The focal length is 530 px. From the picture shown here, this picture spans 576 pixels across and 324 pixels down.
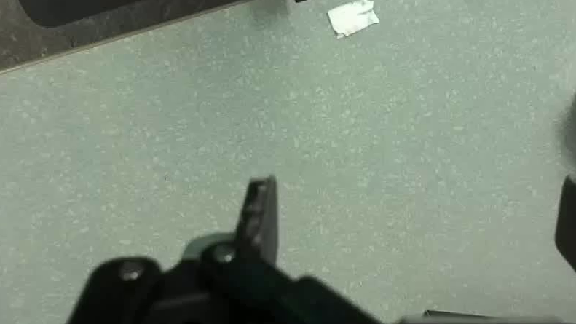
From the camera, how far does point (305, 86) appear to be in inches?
18.41

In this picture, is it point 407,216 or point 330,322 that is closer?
point 330,322

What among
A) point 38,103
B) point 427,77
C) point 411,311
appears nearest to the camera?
point 38,103

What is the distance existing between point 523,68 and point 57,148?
424 mm

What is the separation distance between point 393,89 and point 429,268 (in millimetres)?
196

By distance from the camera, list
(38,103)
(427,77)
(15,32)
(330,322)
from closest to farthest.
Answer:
(330,322) < (38,103) < (427,77) < (15,32)

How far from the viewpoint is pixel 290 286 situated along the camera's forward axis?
0.324 feet

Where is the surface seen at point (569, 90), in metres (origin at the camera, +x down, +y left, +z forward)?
(-0.070, -0.278, 0.513)

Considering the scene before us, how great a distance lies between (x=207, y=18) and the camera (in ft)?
1.432

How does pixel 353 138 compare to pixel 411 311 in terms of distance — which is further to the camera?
pixel 411 311

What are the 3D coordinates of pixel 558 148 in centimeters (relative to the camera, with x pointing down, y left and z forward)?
(-1.4, -27.5, 53.2)

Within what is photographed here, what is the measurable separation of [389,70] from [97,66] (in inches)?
9.78

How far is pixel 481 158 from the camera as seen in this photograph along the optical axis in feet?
1.714

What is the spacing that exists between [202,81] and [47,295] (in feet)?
0.776

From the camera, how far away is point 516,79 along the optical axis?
0.500 metres

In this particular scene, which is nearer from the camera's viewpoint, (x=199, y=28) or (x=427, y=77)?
(x=199, y=28)

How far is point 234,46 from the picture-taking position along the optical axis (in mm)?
446

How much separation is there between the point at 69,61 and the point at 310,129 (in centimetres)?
20.7

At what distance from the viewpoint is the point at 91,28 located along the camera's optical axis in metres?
1.138

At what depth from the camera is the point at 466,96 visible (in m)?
0.497

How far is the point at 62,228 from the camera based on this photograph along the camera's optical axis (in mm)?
474

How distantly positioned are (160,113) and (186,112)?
0.022 m

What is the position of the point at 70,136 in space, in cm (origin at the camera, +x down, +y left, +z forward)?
(-2.2, 17.9, 44.8)
